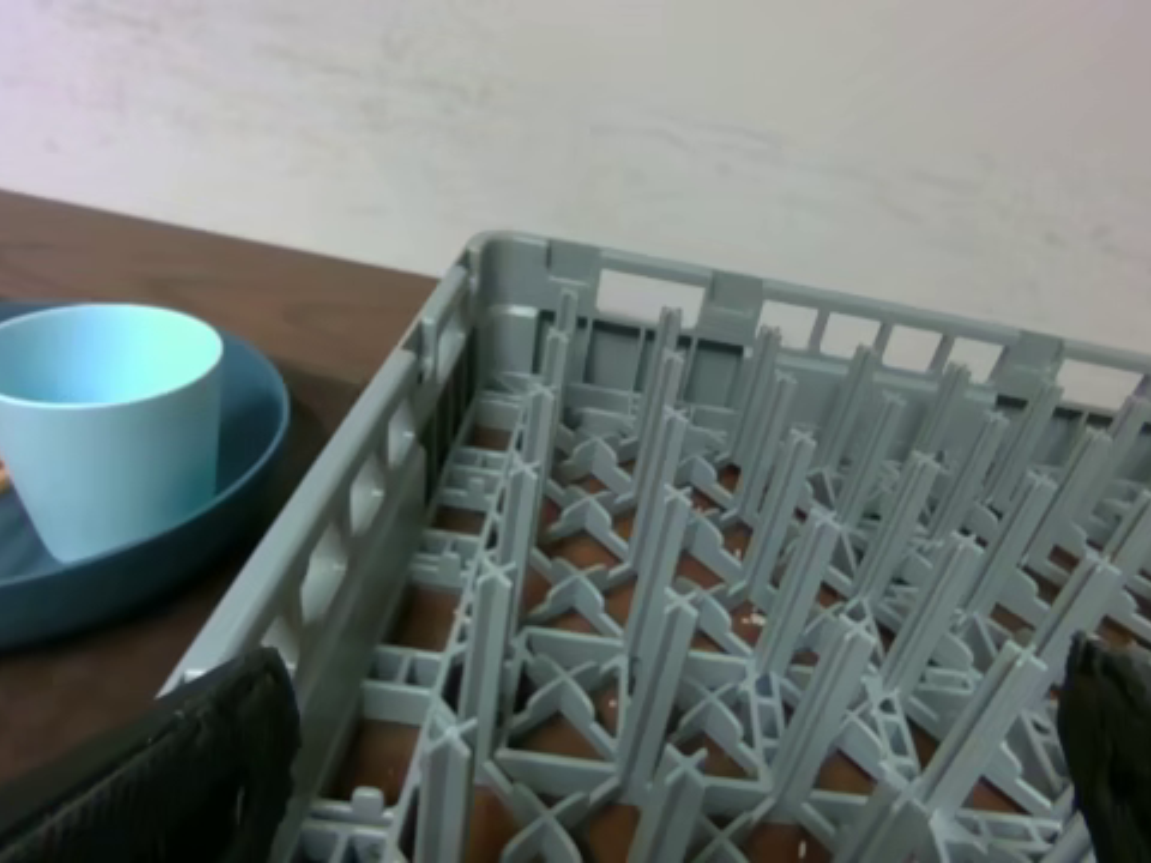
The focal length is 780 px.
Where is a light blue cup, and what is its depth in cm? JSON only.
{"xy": [87, 375], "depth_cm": 29.2}
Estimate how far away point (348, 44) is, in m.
0.524
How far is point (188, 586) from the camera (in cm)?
30.4
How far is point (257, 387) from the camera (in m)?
0.348
